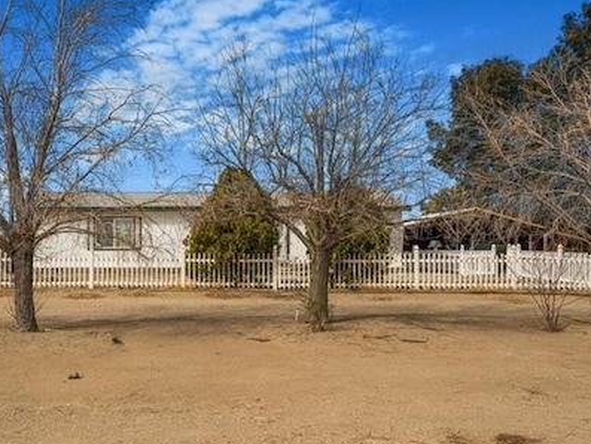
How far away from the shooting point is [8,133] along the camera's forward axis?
9.66 metres

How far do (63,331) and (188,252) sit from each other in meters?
10.6

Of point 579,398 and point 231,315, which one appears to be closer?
point 579,398

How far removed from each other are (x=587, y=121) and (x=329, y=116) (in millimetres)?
4768

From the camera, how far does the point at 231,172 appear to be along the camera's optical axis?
11507 millimetres

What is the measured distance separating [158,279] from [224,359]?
1268 cm

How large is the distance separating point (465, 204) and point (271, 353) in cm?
533

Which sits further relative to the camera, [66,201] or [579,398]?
[66,201]

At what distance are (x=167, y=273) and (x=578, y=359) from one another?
45.9 feet

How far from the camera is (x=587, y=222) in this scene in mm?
12680

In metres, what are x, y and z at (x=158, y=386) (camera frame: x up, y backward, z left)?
(-1.78, -7.12, 1.48)

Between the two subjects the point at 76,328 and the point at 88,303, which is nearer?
the point at 76,328

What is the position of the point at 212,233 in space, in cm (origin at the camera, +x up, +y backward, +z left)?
(-35, -2103, 263)

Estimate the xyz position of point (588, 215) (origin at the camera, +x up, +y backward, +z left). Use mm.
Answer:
(106, -12540, -5180)

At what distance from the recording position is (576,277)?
77.1 ft

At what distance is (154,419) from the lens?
19.1ft

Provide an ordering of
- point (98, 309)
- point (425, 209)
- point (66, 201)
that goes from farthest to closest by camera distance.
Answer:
point (98, 309) > point (425, 209) > point (66, 201)

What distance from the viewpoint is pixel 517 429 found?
5.84 metres

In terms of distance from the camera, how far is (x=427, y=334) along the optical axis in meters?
11.4

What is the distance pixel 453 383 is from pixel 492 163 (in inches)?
300

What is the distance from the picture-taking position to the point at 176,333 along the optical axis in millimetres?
11101

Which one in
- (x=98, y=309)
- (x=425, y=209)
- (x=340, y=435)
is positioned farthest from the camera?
(x=98, y=309)

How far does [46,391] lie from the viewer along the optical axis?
22.3 feet
